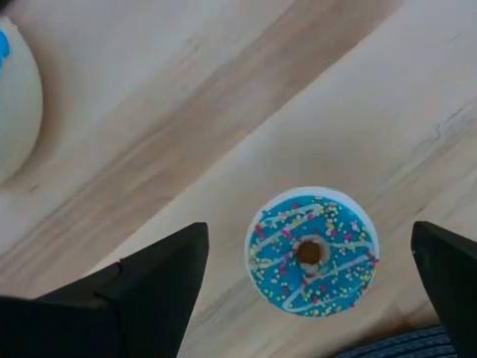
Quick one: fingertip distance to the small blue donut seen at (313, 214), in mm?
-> 10 mm
